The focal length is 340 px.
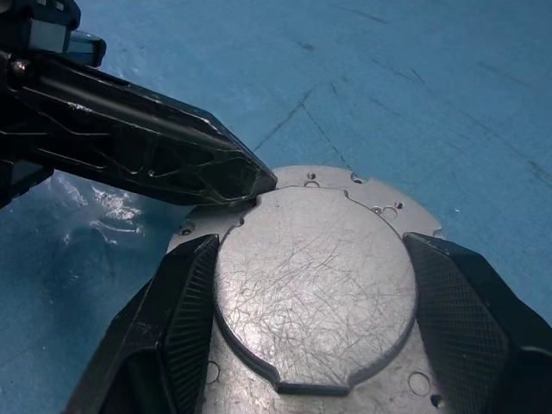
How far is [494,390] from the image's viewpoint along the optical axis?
0.063m

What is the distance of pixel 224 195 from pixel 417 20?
0.229m

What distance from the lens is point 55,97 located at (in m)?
0.085

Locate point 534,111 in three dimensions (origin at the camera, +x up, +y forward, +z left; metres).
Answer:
(0.056, 0.198, -0.154)

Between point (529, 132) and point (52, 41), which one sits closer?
point (52, 41)

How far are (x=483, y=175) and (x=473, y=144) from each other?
0.021 meters

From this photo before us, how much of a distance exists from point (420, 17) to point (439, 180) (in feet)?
0.503

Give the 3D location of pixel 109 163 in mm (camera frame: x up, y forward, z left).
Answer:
(12, 95, 46)

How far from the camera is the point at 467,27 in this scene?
0.798ft

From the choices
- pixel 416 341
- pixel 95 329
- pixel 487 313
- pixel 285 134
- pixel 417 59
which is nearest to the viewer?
pixel 487 313

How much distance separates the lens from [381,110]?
194 mm

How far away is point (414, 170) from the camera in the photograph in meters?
0.170

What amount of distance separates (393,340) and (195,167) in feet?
0.232

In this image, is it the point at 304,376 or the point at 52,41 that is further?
the point at 52,41

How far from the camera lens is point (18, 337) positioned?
0.121 metres

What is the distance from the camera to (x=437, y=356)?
80 mm

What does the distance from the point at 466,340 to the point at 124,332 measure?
2.69 inches

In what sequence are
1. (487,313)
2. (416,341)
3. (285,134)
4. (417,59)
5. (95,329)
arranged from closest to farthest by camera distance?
(487,313)
(416,341)
(95,329)
(285,134)
(417,59)

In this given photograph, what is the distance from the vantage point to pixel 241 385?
8.0 cm

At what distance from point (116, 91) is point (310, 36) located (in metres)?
0.178

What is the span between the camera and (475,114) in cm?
19.5

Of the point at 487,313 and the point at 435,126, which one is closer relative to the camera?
the point at 487,313

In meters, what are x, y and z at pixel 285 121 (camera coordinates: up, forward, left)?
(0.047, 0.186, -0.007)
